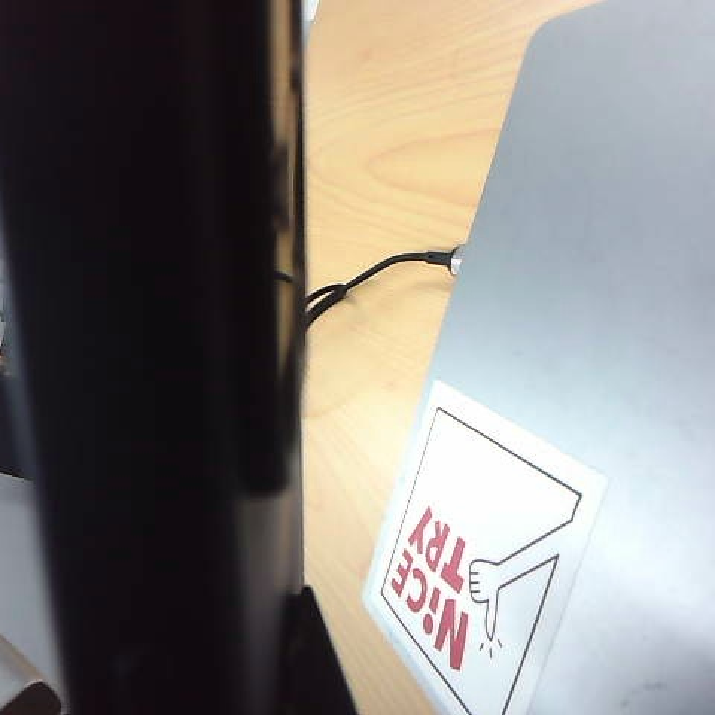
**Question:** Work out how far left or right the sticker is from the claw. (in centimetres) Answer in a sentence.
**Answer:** With respect to the gripper tips, the lateral displacement of the sticker is 5.4 cm right.

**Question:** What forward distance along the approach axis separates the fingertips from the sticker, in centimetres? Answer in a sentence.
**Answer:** The approach-axis offset between the TCP and the sticker is 8.8 cm.

